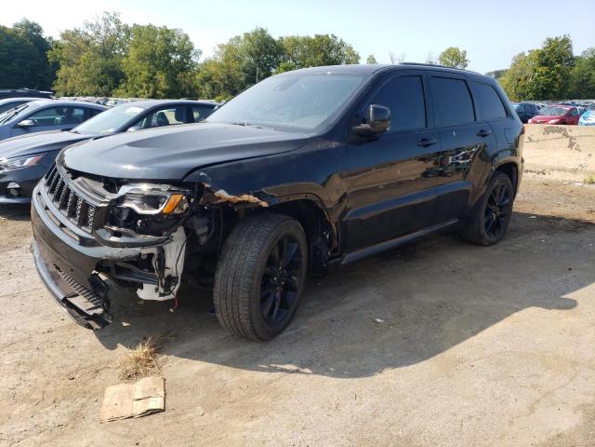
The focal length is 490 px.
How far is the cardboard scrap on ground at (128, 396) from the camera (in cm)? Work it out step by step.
Endpoints: (101, 405), (165, 392)
Actual size ≈ 35.3 cm
Apparent size = √((165 − 101)² + (405 − 392)²) = 65 px
Depth = focal length × actual size / apparent size = 490 × 35.3 / 65 = 266.1 cm
